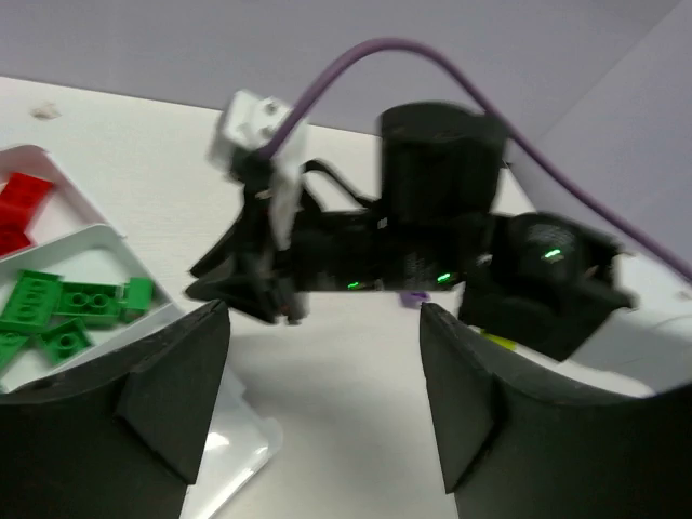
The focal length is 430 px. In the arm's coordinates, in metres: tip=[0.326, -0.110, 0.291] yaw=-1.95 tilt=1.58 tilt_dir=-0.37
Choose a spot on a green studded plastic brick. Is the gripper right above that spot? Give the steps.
Green studded plastic brick: pixel (32, 302)
Going straight down, the gripper lands at: (180, 481)
Gap right in the picture ≈ -0.150 m
Gap up in the picture ≈ 0.110 m
Picture right, in the arm's axes = (cos(yaw), sin(yaw)) = (cos(-1.95), sin(-1.95)) = (-0.370, -0.929)
Picture up, in the arm's axes = (-sin(yaw), cos(yaw)) = (0.929, -0.370)
Move = gap right * picture right + gap up * picture up = -0.150 * (-0.370, -0.929) + 0.110 * (0.929, -0.370) = (0.158, 0.099) m
New position = tip + move = (0.326, -0.110) + (0.158, 0.099) = (0.484, -0.011) m
Length of the move = sqrt(0.158^2 + 0.099^2) = 0.186 m
Lined up (within 0.02 m)? 0.186 >= 0.02, so no
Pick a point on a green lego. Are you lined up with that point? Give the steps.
Green lego: pixel (94, 303)
Going straight down, the gripper lands at: (180, 481)
Gap right in the picture ≈ -0.110 m
Gap up in the picture ≈ 0.126 m
Picture right, in the arm's axes = (cos(yaw), sin(yaw)) = (cos(-1.95), sin(-1.95)) = (-0.370, -0.929)
Picture up, in the arm's axes = (-sin(yaw), cos(yaw)) = (0.929, -0.370)
Move = gap right * picture right + gap up * picture up = -0.110 * (-0.370, -0.929) + 0.126 * (0.929, -0.370) = (0.158, 0.056) m
New position = tip + move = (0.326, -0.110) + (0.158, 0.056) = (0.484, -0.054) m
Length of the move = sqrt(0.158^2 + 0.056^2) = 0.168 m
Lined up (within 0.02 m)? 0.168 >= 0.02, so no
